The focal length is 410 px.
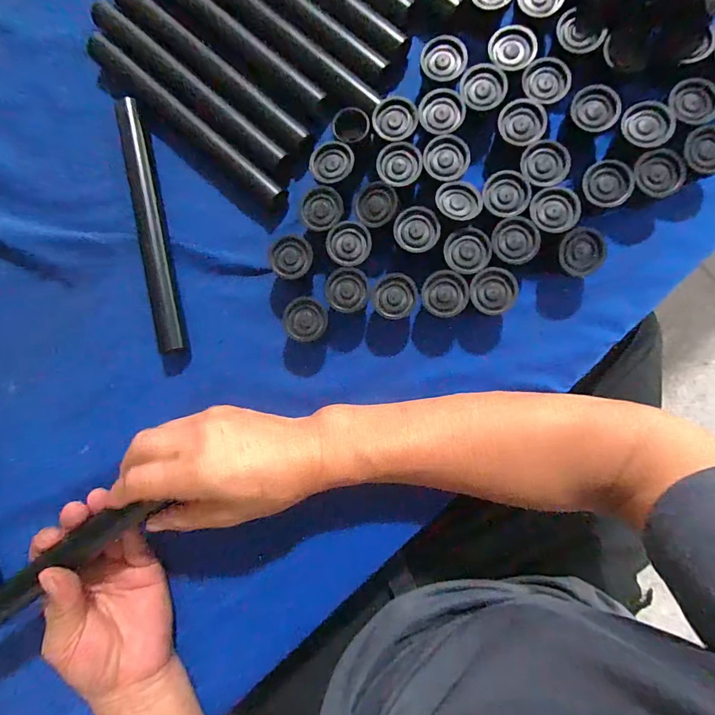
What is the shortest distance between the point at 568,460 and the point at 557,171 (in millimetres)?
210

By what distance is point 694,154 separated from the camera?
29.7 centimetres

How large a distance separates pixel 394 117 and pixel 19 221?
35.0 cm

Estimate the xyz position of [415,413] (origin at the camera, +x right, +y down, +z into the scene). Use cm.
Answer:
(4.2, 4.0, 30.4)

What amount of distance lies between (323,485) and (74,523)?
181mm

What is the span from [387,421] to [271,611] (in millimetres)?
198

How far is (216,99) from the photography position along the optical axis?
0.34m

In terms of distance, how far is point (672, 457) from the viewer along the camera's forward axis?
250 millimetres

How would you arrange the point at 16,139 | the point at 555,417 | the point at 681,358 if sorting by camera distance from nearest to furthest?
the point at 555,417 → the point at 16,139 → the point at 681,358

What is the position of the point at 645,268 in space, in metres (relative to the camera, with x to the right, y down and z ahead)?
(0.231, -0.072, 0.331)

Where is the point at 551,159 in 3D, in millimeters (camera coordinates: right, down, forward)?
(147, -150, 307)

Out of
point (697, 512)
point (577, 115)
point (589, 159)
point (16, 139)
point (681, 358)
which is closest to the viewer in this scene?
point (697, 512)

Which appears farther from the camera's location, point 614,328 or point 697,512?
point 614,328

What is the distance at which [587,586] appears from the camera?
0.40 m

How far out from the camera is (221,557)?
1.141ft

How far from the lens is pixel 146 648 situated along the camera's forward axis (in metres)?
0.32

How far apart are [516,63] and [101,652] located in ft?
1.75

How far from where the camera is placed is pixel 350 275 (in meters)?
0.32

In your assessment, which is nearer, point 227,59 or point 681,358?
point 227,59

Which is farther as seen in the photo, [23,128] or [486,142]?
[23,128]

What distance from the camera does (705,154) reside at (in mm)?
296

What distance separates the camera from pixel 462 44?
30.7 cm

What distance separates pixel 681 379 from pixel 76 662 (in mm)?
1152
